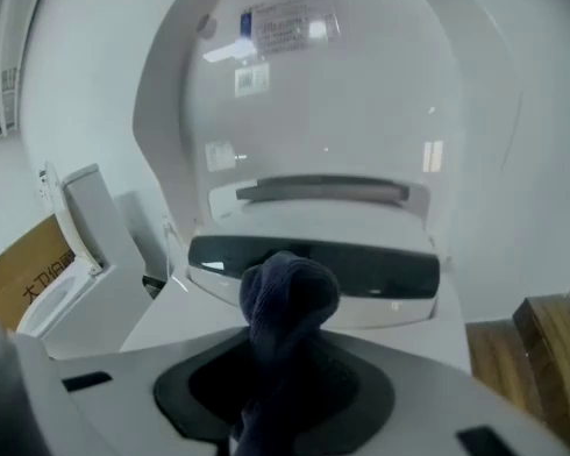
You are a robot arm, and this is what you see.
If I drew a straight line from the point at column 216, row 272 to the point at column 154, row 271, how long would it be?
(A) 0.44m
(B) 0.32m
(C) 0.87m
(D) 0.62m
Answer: (C)
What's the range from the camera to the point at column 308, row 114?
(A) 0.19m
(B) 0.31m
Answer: (A)
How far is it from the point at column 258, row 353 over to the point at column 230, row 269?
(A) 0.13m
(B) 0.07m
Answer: (A)
